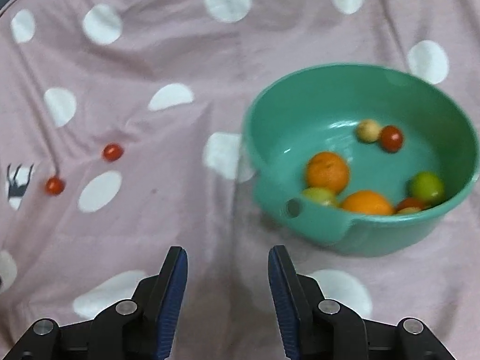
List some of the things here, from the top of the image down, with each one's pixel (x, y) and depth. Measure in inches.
small yellow fruit: [368, 131]; 11.1 in
red cherry tomato: [391, 139]; 10.5 in
red cherry tomato: [112, 152]; 15.3 in
orange fruit: [328, 170]; 9.4 in
red cherry tomato: [54, 185]; 14.5 in
green lime: [426, 187]; 8.1 in
green lime: [324, 196]; 8.4 in
orange fruit: [366, 202]; 7.9 in

